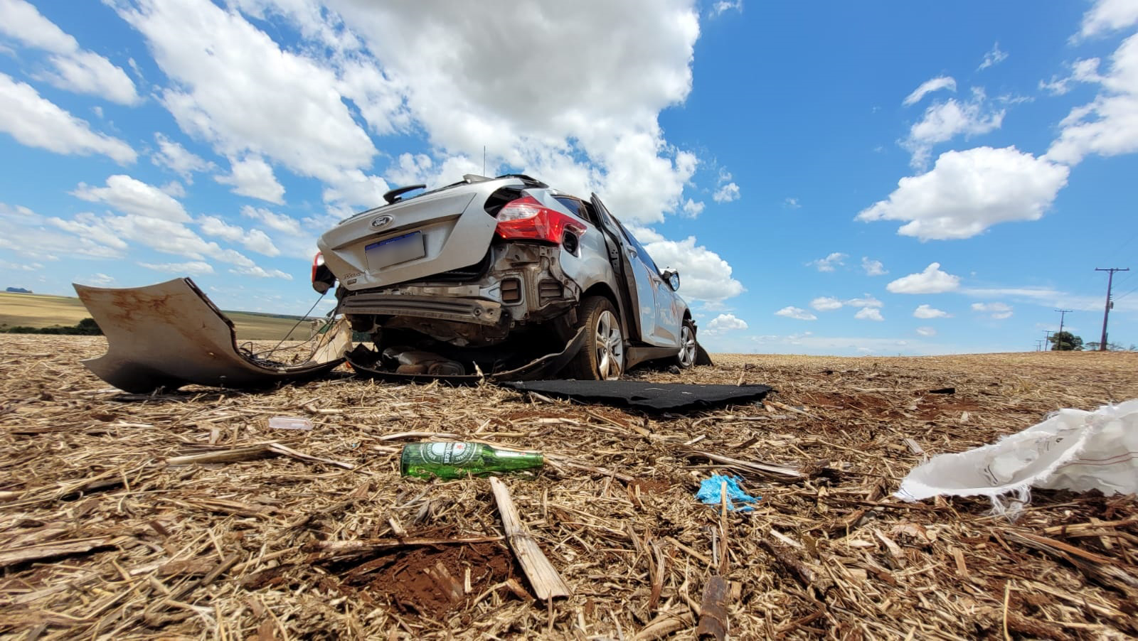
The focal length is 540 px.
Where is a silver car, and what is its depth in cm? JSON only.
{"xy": [503, 281], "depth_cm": 301.2}
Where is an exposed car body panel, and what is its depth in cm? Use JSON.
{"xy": [185, 342], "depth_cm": 255.7}
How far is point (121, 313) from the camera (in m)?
2.43
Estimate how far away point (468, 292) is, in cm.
299.8
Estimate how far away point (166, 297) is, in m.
2.40
